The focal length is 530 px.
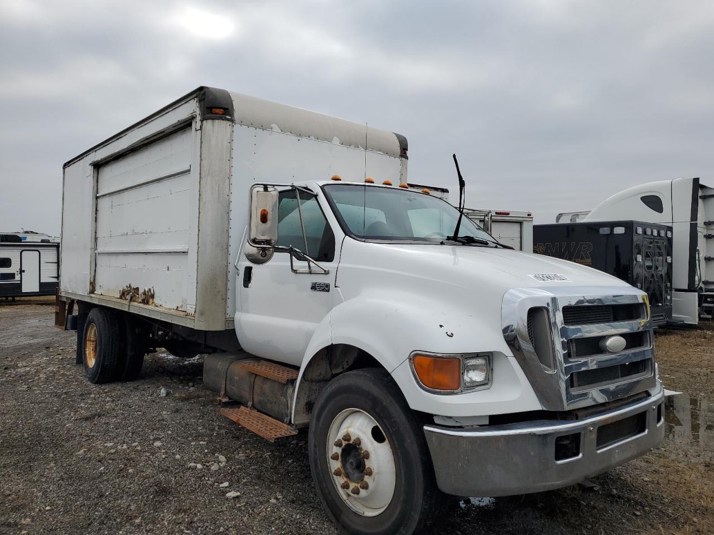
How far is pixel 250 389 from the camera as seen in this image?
427 cm

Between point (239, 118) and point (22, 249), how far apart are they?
692 inches

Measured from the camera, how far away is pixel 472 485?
2.52m

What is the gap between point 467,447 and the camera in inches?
98.9

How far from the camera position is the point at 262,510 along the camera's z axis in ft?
11.3

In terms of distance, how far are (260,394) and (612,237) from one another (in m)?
9.09

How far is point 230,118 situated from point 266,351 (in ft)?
6.65

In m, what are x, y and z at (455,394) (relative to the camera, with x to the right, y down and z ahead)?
(0.48, 0.62, 2.57)

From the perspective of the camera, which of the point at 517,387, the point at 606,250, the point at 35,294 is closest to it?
the point at 517,387

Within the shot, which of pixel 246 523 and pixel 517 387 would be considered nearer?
pixel 517 387

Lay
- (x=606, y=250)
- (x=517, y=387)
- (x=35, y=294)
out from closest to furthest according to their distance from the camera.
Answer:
(x=517, y=387) < (x=606, y=250) < (x=35, y=294)

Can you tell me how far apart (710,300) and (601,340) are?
39.6ft

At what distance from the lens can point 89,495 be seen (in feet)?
11.9

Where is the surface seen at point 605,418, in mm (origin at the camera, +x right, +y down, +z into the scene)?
(1261, 768, 2680)

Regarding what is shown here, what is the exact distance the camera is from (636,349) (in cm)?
305

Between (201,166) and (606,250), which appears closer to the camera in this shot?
(201,166)

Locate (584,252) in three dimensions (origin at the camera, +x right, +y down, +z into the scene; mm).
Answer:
(4898, -331, 11383)

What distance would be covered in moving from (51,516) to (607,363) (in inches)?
137

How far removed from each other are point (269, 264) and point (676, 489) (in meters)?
3.43

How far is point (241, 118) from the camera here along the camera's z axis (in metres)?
4.66

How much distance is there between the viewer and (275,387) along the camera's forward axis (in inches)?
157

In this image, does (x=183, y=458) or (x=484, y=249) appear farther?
(x=183, y=458)

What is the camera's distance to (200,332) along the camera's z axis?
546cm
